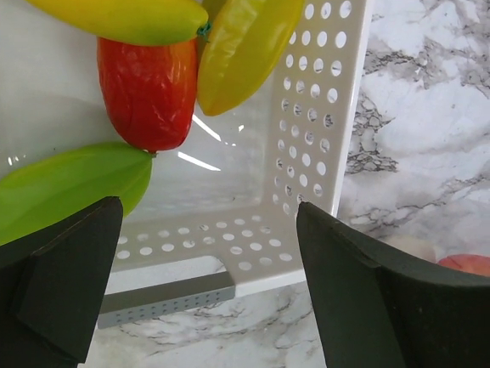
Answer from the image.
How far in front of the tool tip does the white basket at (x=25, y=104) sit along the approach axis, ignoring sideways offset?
76 mm from the fingertips.
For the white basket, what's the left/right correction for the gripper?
About 112 mm left.
